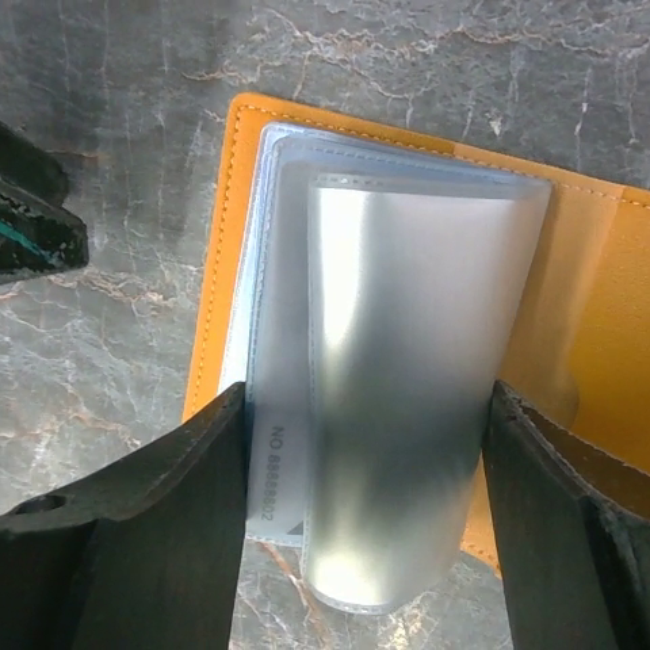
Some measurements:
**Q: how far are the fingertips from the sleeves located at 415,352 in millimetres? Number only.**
35

